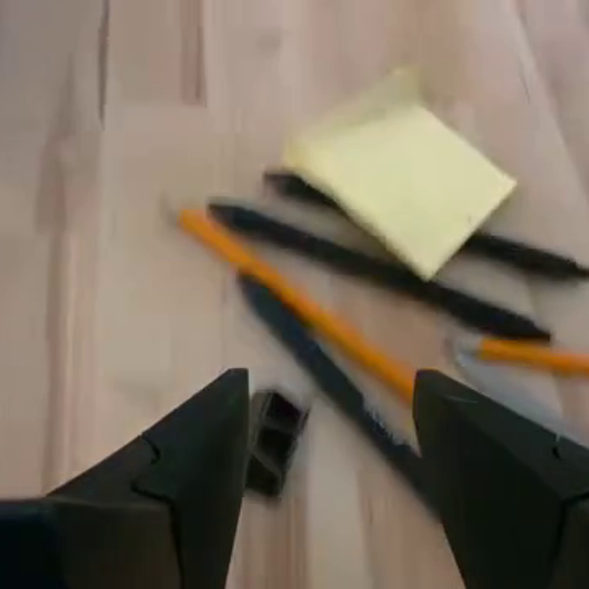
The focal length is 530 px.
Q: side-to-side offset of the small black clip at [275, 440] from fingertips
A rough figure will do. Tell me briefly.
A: 14 millimeters to the left or so.
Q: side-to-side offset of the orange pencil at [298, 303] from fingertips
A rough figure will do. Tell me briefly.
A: 6 millimeters to the left or so.
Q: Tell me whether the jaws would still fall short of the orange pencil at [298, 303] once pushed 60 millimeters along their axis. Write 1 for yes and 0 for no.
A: 1
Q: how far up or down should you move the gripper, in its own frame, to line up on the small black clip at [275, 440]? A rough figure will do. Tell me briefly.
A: Move 57 millimeters down.
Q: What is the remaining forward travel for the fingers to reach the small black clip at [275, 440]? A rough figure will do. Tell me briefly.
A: 65 millimeters ahead.
